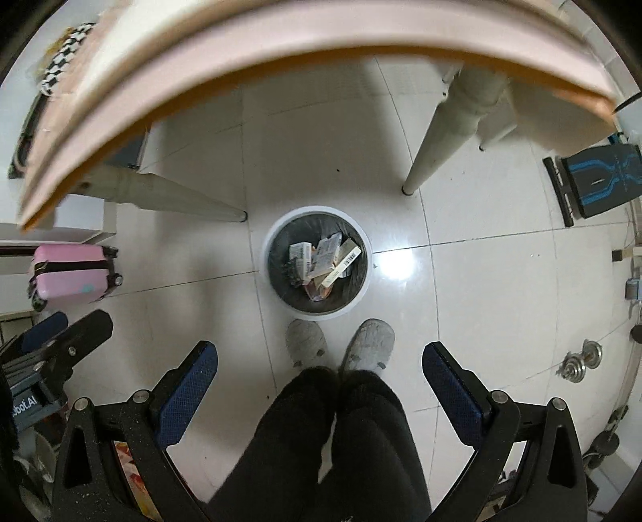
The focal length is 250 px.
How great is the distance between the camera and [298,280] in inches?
24.48

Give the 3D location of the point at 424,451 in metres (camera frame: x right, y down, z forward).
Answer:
(0.397, 0.679, 0.699)

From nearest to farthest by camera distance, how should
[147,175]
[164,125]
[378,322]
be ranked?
[147,175]
[378,322]
[164,125]

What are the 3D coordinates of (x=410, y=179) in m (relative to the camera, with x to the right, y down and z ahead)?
(0.245, -0.252, 0.607)

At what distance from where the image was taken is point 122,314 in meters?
0.868

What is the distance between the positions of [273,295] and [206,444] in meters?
0.839

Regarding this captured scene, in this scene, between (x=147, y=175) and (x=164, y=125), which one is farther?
(x=164, y=125)

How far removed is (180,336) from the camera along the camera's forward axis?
821 millimetres

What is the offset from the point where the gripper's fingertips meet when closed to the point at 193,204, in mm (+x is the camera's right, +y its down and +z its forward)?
(-310, -202, 406)

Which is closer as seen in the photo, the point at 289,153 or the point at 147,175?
the point at 147,175

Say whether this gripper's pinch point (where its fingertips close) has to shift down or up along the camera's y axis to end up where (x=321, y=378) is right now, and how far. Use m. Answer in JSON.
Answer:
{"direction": "down", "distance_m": 0.272}

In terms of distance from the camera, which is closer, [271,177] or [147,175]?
[147,175]

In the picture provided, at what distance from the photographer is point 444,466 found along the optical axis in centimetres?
68.4

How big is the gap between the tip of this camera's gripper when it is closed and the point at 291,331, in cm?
64.9

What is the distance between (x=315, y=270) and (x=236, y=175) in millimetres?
507

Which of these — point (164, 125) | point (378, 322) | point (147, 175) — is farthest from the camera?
point (164, 125)

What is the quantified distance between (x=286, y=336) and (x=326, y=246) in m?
0.336

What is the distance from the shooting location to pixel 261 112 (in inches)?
32.12

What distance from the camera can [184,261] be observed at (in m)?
0.825

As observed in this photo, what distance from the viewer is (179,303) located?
82.3 cm

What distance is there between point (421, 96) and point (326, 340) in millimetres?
972

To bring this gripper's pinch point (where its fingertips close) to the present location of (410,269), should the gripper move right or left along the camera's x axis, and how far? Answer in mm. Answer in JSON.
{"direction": "right", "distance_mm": 278}

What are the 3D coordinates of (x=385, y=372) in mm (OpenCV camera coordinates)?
(209, 316, 728)

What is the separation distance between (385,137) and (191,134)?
81.6cm

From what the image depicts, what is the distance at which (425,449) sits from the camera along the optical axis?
2.294 ft

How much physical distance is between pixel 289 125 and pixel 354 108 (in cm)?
24.8

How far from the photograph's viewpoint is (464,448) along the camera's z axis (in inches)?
26.54
